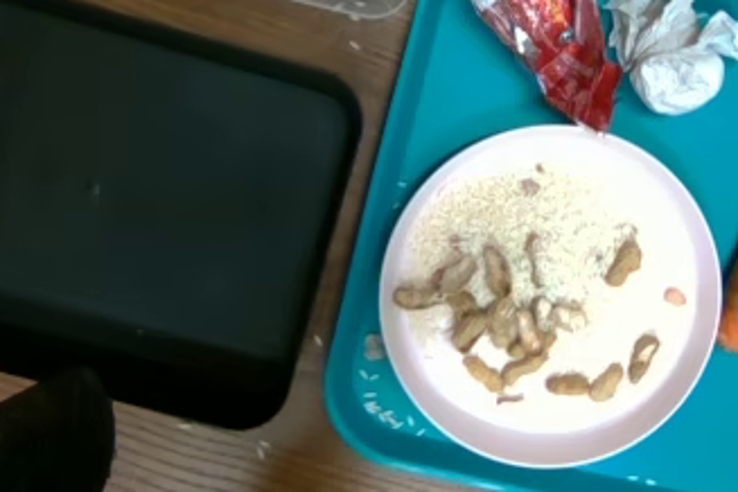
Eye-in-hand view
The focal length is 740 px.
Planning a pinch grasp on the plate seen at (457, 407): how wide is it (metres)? 0.186 metres
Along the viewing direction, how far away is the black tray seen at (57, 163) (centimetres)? 39.4 centimetres
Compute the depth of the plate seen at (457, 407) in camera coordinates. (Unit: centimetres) 40.2 centimetres
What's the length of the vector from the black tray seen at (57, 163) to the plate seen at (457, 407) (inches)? 10.0 inches
